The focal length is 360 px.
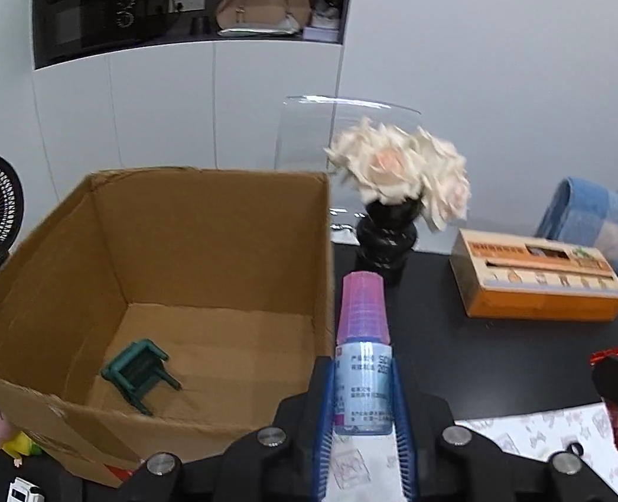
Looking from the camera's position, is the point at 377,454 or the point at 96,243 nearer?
the point at 377,454

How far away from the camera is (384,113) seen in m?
1.040

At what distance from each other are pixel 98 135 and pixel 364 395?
1.487 metres

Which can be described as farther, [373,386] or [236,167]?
[236,167]

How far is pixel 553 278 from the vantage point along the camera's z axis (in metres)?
0.477

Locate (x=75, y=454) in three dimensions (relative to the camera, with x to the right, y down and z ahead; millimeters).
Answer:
(-203, 160, 220)

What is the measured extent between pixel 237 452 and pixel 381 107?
1098 mm

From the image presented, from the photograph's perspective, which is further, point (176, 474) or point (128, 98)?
point (128, 98)

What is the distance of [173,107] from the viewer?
116.1 cm

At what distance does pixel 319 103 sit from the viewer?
1013mm

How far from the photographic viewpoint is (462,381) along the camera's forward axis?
41.6 cm

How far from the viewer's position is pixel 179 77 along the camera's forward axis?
3.581ft

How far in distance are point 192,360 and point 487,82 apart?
119.7 centimetres

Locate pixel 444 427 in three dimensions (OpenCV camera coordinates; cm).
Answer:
(3.2, 4.3, 7.6)

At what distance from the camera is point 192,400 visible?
37.1cm

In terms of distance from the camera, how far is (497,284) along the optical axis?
18.40 inches

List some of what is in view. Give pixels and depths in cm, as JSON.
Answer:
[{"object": "open box", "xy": [211, 237], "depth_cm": 40.8}, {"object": "green stool", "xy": [140, 376], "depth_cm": 36.0}, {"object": "small bottle", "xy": [364, 380], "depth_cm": 11.3}]

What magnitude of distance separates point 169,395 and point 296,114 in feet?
2.734
